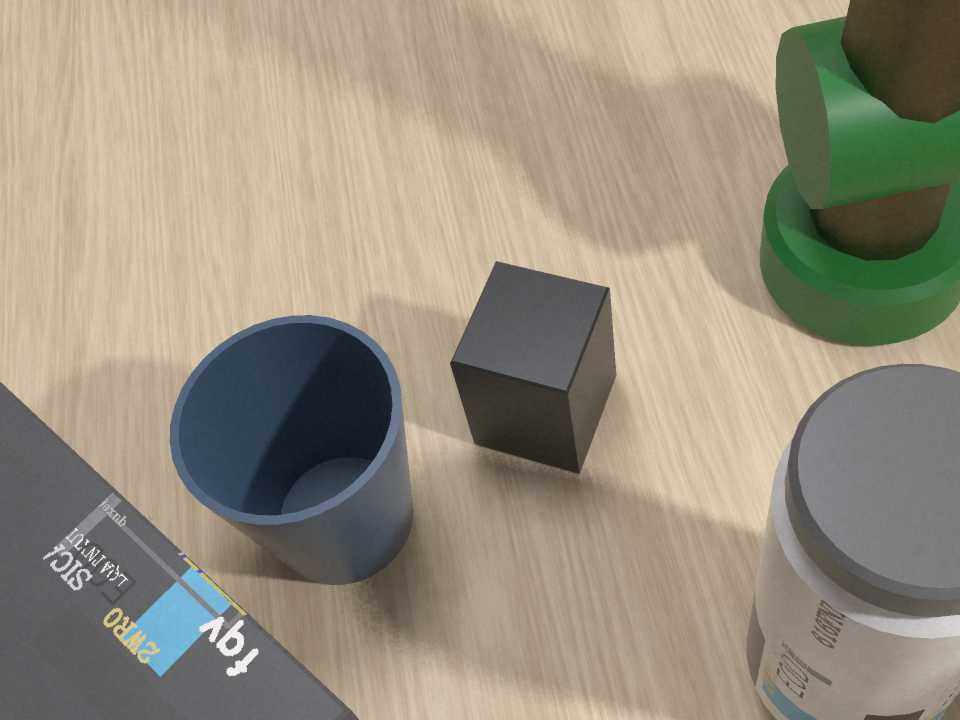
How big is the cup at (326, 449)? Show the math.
True size ≈ 9.2 cm
Edge pixels: (203, 360), (413, 512)
Apparent size = √((413 - 203)² + (512 - 360)²) = 259 px
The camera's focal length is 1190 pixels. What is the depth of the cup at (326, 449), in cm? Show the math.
Depth = focal length × true size / apparent size = 1190 × 9.2 / 259 = 42.3 cm
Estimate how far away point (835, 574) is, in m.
0.272
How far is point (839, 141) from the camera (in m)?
0.366
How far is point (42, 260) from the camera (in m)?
0.531
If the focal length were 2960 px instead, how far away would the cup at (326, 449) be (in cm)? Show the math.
Depth = focal length × true size / apparent size = 2960 × 9.2 / 259 = 105.1 cm
